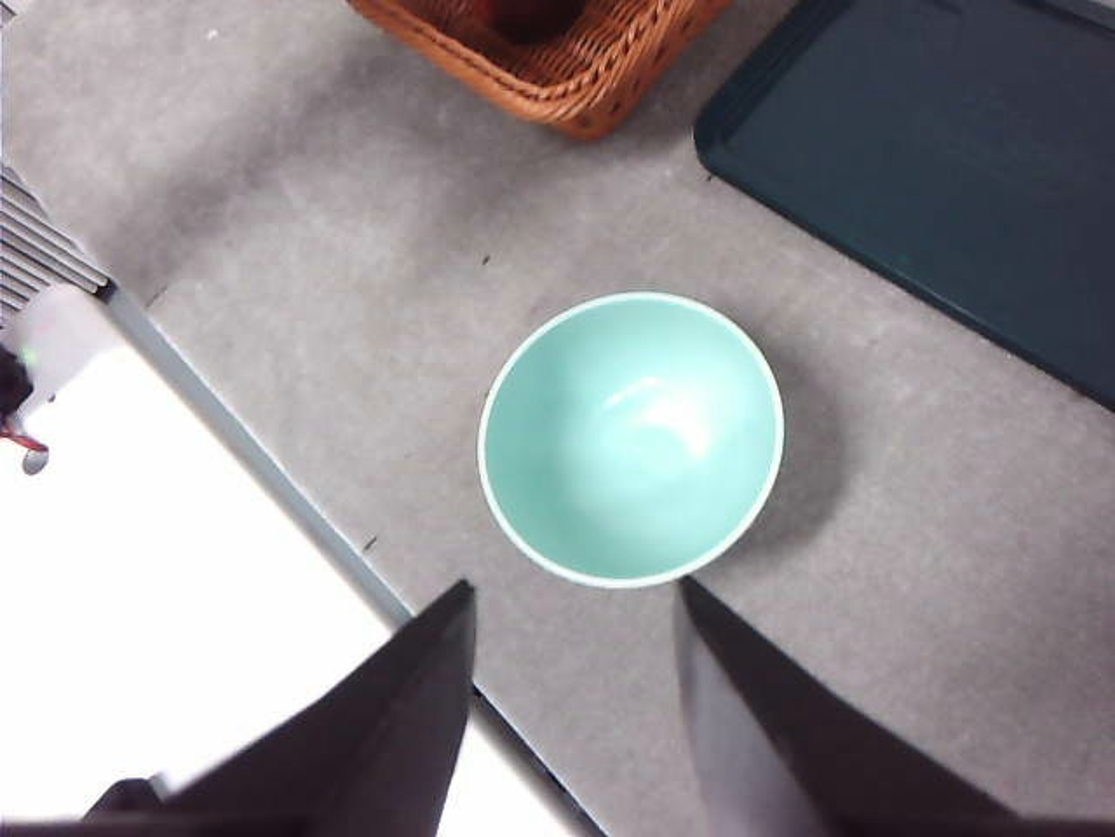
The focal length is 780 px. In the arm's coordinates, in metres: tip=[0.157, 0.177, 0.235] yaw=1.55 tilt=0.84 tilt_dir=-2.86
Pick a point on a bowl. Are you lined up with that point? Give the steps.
Bowl: at (631, 438)
Spot straight below the gripper: (742, 702)
Gap right in the picture ≈ -0.039 m
Gap up in the picture ≈ 0.112 m
Picture right, in the arm's axes = (cos(yaw), sin(yaw)) = (cos(1.55), sin(1.55)) = (0.021, 1.000)
Picture up, in the arm's axes = (-sin(yaw), cos(yaw)) = (-1.000, 0.021)
Move = gap right × picture right + gap up × picture up = -0.039 × (0.021, 1.000) + 0.112 × (-1.000, 0.021) = (-0.113, -0.037) m
Goal = tip + move = (0.157, 0.177) + (-0.113, -0.037) = (0.044, 0.140) m
Distance to move = √((-0.113)² + (-0.037)²) = 0.119 m
Lined up (within 0.02 m)? 0.119 ≥ 0.02, so no
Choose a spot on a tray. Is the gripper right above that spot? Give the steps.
Tray: at (941, 157)
Spot straight below the gripper: (742, 702)
Gap right in the picture ≈ 0.109 m
Gap up in the picture ≈ 0.230 m
Picture right, in the arm's axes = (cos(yaw), sin(yaw)) = (cos(1.55), sin(1.55)) = (0.021, 1.000)
Picture up, in the arm's axes = (-sin(yaw), cos(yaw)) = (-1.000, 0.021)
Move = gap right × picture right + gap up × picture up = 0.109 × (0.021, 1.000) + 0.230 × (-1.000, 0.021) = (-0.228, 0.114) m
Goal = tip + move = (0.157, 0.177) + (-0.228, 0.114) = (-0.071, 0.291) m
Distance to move = √((-0.228)² + 0.114²) = 0.255 m
Lined up (within 0.02 m)? 0.255 ≥ 0.02, so no
